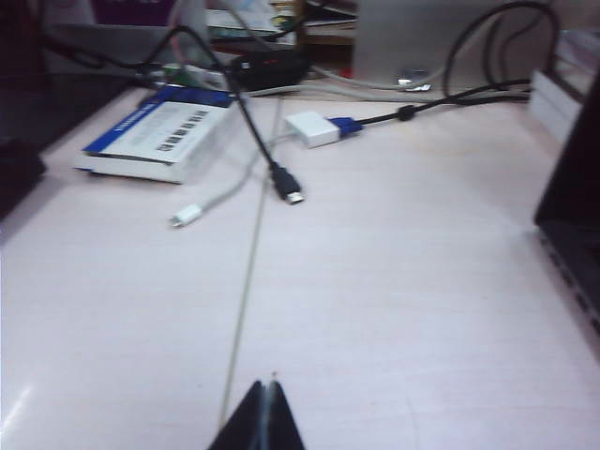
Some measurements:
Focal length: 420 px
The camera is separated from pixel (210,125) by 0.449 m.
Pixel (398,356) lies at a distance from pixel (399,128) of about 0.322 m.
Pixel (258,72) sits 0.565 m from the camera.
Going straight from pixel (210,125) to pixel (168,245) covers 0.173 m.
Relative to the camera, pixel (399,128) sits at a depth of 0.502 m.
